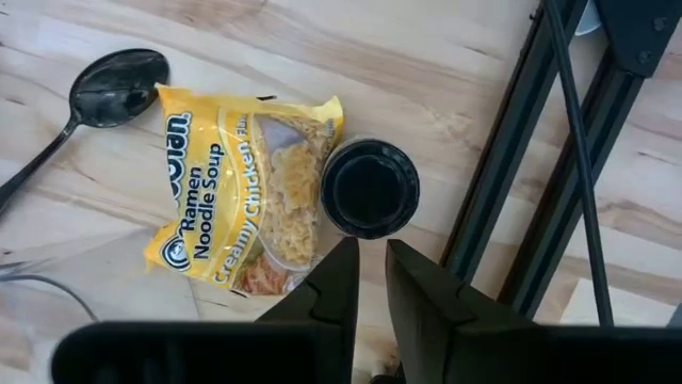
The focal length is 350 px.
If the gripper were directly over the black spoon at pixel (112, 94) but should be over the yellow ramen noodle soup packet at pixel (249, 145), which way should it shift to correct the error, right or left? Answer: right
Held up as a printed transparency and seen from its reverse side, which side of the black spoon at pixel (112, 94) would the yellow ramen noodle soup packet at pixel (249, 145) be on, right or left? Answer: left
